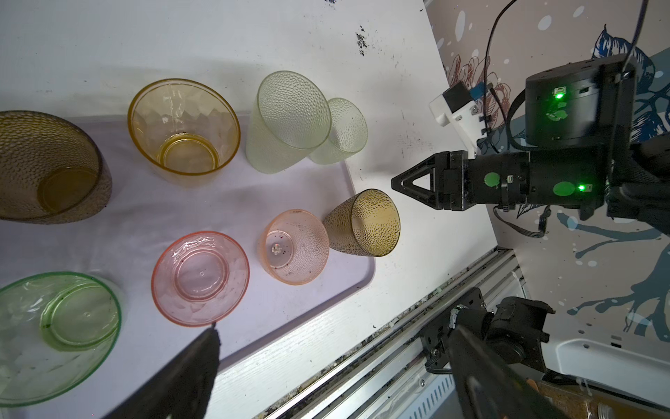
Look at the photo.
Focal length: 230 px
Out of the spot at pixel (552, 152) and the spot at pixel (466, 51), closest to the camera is the spot at pixel (552, 152).
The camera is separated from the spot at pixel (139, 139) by 0.194m.
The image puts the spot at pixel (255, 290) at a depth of 0.291m.
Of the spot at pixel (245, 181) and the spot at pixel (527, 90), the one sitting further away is the spot at pixel (245, 181).
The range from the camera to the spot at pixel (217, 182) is 0.292m.
